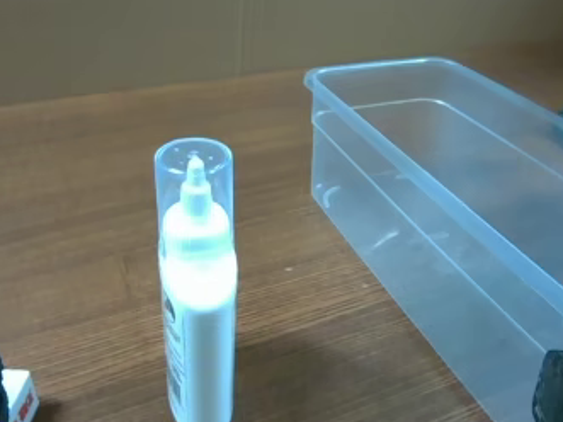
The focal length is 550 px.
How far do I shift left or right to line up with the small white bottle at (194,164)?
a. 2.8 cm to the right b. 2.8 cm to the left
b.
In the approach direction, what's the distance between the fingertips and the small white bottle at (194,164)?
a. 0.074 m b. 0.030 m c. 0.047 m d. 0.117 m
d.
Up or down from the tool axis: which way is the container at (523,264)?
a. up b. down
b.
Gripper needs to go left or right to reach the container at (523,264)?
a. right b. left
a.
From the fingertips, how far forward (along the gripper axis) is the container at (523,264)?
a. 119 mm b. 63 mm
a.
